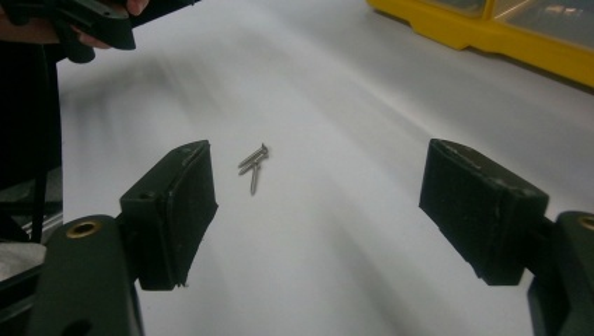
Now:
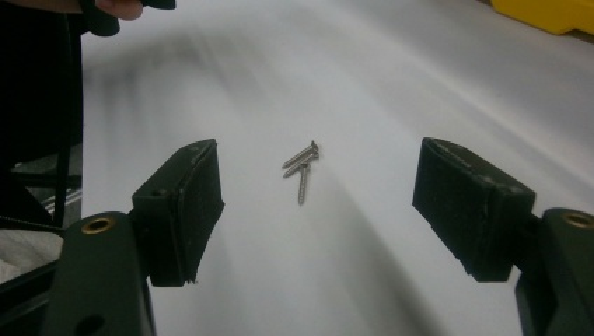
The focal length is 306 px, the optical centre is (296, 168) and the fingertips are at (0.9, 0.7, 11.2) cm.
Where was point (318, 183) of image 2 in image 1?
[269, 178]
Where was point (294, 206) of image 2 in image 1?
[247, 198]
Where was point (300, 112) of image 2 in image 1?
[252, 121]
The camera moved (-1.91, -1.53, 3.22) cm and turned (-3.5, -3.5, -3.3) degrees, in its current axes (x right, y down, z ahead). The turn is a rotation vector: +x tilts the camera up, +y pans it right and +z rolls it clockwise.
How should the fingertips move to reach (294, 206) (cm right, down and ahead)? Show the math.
Match in image 1: (247, 198)
Lens distortion: small
With the camera's turn undone = (247, 198) rotated by (3.5, 3.5, 3.3) degrees = (265, 177)
Disparity in x = 265 - 294 = -29 px
Pixels from centre = 265 - 296 = -31 px
Depth = (focal length · move right - pixels from centre · move ahead) / disparity = (306 · (-1.91) - (-31) · 3.22) / (-29) = (-584.46 - (-99.82)) / (-29) = -484.64 / (-29) = 16.7 cm
Right of the camera = (x - centre x) · depth / focal length = (294 - 296) · 16.7 / 306 = -0.1 cm
Down from the camera = (y - centre y) · depth / focal length = (206 - 168) · 16.7 / 306 = 2.1 cm
Offset = (right, down, depth) - fingertips = (-0.1, 2.1, 16.7) - (0.9, 0.7, 11.2) = (-1.0, 1.4, 5.5) cm
Between the fingers? no
